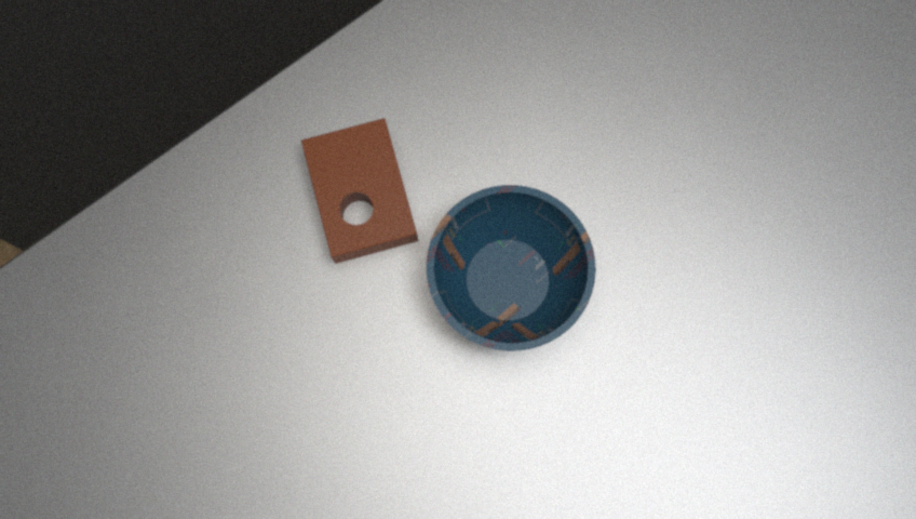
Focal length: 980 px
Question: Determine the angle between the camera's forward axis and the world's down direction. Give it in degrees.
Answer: 12°.

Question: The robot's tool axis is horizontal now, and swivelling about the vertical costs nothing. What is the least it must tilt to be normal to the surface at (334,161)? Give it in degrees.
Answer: 90°.

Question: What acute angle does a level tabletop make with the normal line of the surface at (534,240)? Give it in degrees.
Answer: 38°.

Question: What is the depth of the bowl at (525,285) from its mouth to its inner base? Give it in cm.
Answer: 3.4 centimetres.

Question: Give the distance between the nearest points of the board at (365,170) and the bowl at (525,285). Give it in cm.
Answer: 1.5 centimetres.

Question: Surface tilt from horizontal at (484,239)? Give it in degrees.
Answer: 51°.

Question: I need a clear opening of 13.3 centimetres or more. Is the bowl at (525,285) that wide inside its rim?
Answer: No.

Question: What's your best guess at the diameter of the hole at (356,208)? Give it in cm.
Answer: 1.8 centimetres.

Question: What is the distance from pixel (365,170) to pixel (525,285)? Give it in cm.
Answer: 10.5 centimetres.

